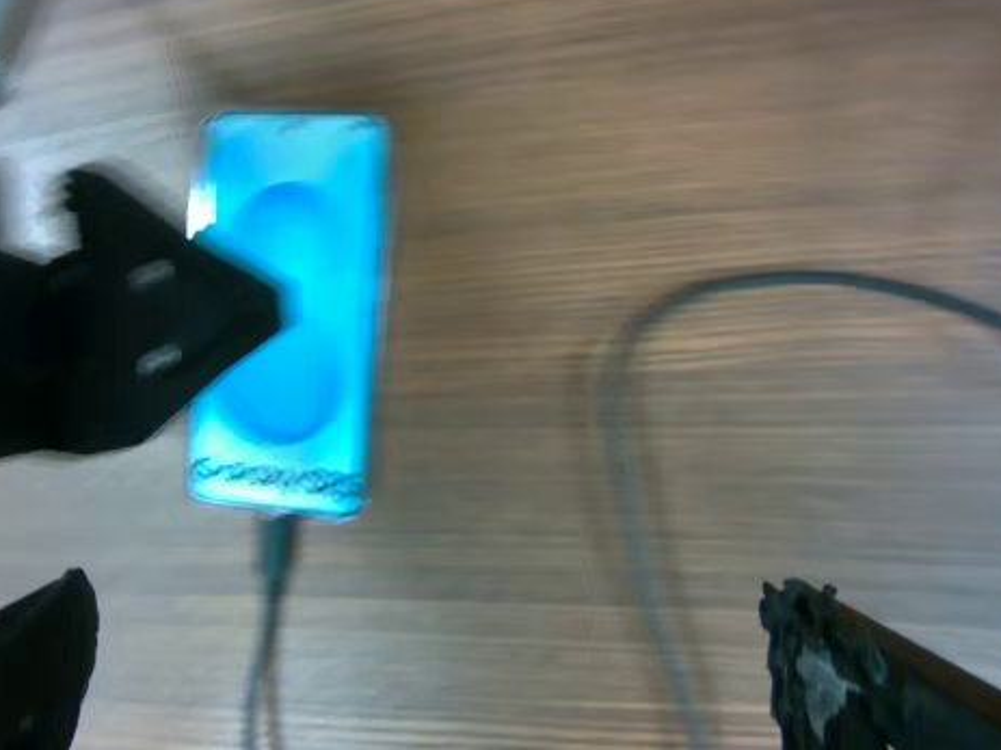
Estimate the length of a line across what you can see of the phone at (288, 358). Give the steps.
Real span ≈ 14.5 cm
Endpoints: (288, 113), (288, 511)
Span in pixels = 511 − 113 = 398 px
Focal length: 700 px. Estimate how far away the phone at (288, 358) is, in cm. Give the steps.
Distance from the camera = focal length × real span / span in pixels = 700 × 14.5 / 398 = 25.5 cm
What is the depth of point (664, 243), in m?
0.238
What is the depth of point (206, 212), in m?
0.261
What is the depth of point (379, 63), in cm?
25.3
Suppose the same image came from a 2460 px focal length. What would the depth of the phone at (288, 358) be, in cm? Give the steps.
Distance from the camera = focal length × real span / span in pixels = 2460 × 14.5 / 398 = 89.6 cm
